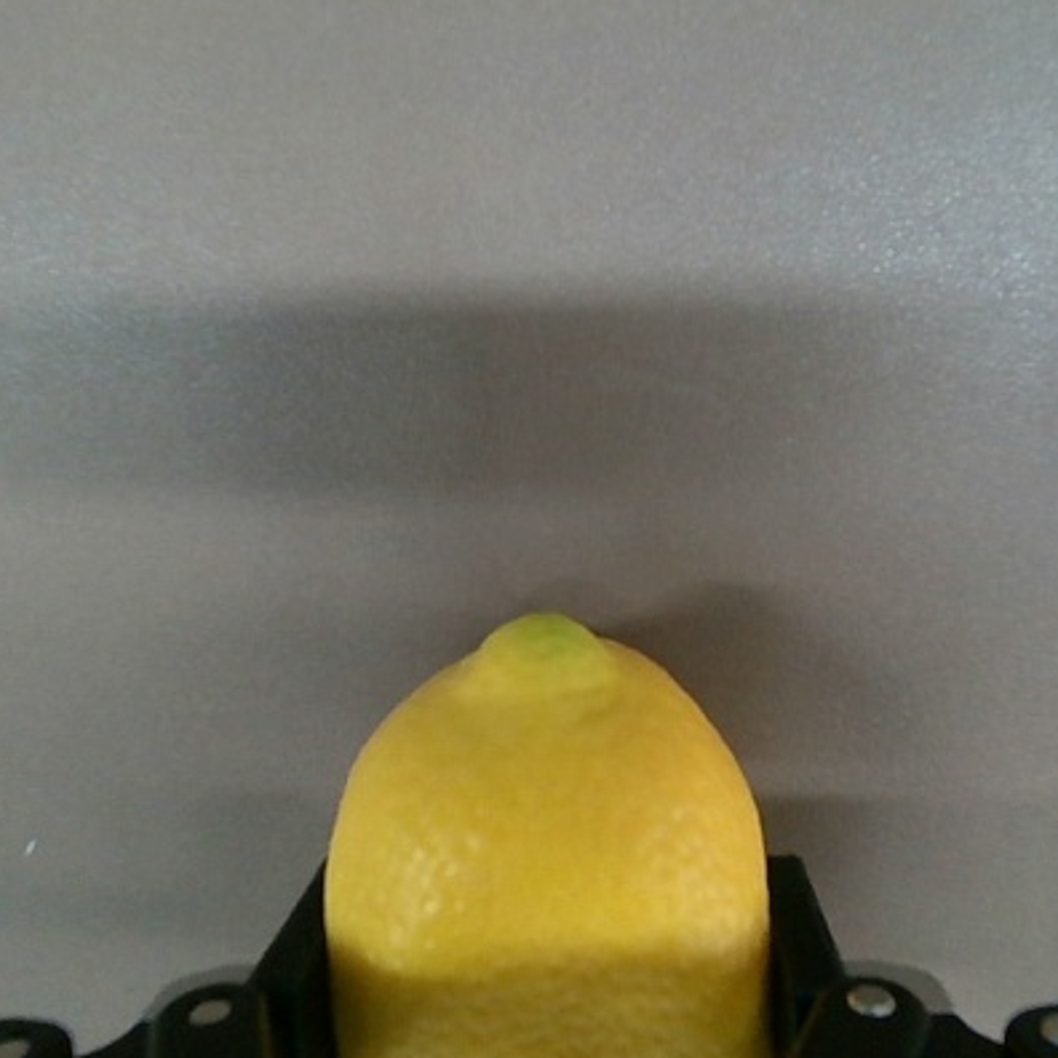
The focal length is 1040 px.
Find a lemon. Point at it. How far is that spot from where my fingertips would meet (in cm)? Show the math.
Where the fingertips would meet: pixel (563, 901), depth ≈ 16.4 cm
Lemon: pixel (546, 893), depth ≈ 11.9 cm
Forward = object depth - fingertip depth = 11.9 - 16.4 = -4.5 cm
Right of the fingertips ≈ 0.1 cm
Down from the fingertips ≈ -1.7 cm
Straight-line distance = √(forward² + right² + down²) = √((-4.5)² + 0.1² + (-1.7)²) = 4.8 cm
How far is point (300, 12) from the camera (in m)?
0.15
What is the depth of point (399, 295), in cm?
15.6
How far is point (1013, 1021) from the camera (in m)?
0.11
